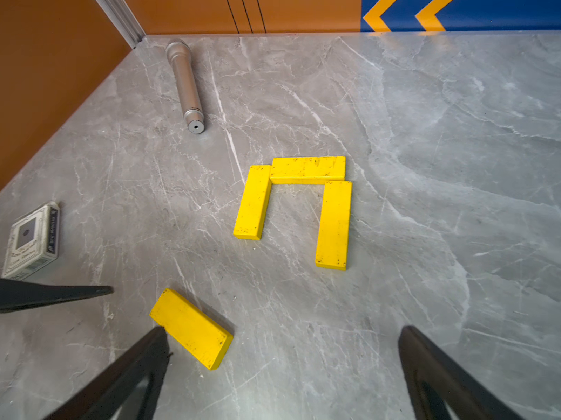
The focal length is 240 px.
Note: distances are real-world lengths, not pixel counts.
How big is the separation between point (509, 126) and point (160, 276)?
16.98 inches

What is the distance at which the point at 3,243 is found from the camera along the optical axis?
0.383 metres

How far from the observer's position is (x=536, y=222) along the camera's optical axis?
0.694 feet

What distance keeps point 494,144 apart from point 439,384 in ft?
0.932

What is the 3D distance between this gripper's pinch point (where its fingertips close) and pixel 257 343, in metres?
0.151

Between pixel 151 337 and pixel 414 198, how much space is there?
0.837 feet

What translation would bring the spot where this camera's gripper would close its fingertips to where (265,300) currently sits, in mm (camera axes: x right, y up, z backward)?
(-17, -37, -146)

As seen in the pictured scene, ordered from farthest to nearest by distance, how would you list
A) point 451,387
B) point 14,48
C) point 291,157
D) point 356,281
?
point 14,48
point 291,157
point 356,281
point 451,387

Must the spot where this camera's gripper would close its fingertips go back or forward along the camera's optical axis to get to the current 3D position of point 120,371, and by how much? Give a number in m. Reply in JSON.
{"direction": "back", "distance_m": 0.023}

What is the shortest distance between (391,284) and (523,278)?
10.4 cm

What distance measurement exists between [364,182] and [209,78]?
1.160 ft

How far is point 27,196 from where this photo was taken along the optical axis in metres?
0.424

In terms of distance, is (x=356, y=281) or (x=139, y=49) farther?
(x=139, y=49)

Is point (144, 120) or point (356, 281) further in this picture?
point (144, 120)

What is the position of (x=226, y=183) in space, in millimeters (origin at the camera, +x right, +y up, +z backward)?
(-74, 35, -323)

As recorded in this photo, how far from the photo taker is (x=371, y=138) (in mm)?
296

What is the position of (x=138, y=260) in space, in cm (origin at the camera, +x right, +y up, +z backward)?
(-18.1, -5.9, -30.4)

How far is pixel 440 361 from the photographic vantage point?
73 millimetres

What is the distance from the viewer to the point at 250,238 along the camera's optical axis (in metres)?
0.272

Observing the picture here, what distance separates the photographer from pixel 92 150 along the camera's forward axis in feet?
1.432

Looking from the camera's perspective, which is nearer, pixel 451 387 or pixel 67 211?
pixel 451 387

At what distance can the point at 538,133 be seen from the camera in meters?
0.246

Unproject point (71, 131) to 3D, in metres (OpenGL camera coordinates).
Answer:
(-0.430, 0.151, -0.485)

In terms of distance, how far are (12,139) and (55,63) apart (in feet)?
0.601

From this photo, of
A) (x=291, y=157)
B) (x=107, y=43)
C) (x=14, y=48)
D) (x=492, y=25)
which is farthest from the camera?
(x=107, y=43)

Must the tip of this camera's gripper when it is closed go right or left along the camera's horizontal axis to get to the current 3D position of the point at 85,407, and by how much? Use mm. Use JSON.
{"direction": "left", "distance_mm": 52}

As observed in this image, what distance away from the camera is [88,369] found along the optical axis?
0.258m
